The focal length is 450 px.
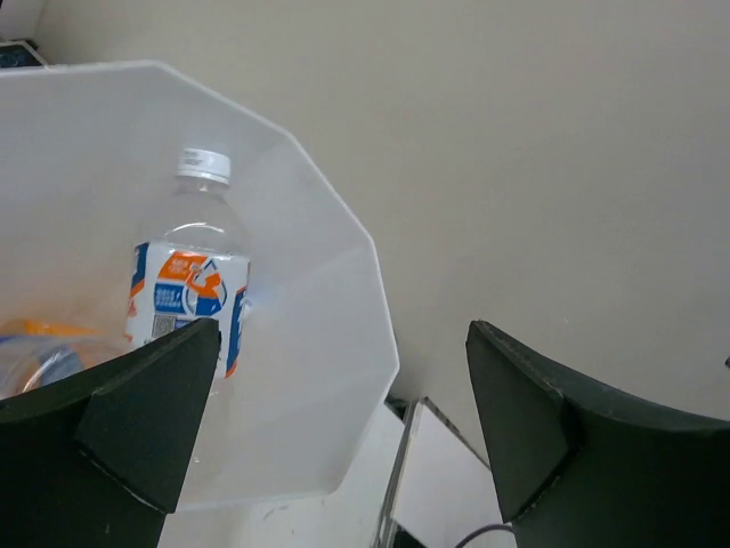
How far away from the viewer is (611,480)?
6.4 cm

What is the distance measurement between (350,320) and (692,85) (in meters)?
0.368

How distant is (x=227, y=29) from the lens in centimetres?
48.6

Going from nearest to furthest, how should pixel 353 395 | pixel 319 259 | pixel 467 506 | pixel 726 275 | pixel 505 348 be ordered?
pixel 505 348, pixel 353 395, pixel 319 259, pixel 726 275, pixel 467 506

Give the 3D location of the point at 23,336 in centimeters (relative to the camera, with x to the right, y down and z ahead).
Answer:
(-25.0, 4.3, 33.2)

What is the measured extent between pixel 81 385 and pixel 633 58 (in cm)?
47.7

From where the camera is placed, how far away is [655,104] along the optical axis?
1.327ft

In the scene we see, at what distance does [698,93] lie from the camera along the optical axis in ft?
1.280

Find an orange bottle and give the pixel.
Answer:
(41, 339)

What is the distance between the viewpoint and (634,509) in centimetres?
6.2

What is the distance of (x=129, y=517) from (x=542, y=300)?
21.58 inches

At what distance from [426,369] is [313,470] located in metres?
0.497

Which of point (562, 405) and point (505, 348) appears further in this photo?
point (505, 348)

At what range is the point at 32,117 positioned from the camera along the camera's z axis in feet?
0.605

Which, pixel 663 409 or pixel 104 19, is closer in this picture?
pixel 663 409

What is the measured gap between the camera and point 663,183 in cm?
44.0

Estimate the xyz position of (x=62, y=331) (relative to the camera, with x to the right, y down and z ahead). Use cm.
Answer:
(-23.3, 4.2, 35.0)

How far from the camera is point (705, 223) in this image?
1.475 ft
